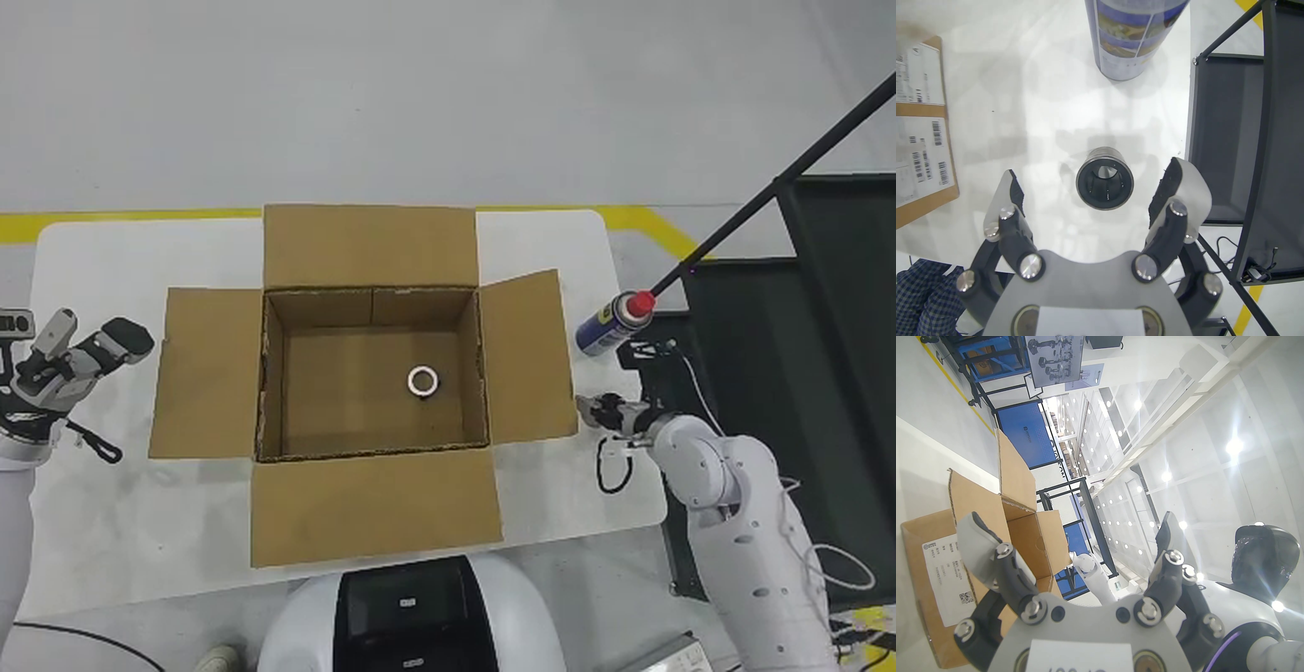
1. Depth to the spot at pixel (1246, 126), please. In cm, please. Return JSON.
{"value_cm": 66.5}
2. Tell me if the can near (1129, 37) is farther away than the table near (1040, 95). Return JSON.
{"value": false}
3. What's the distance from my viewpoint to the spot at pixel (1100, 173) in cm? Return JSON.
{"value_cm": 19.6}
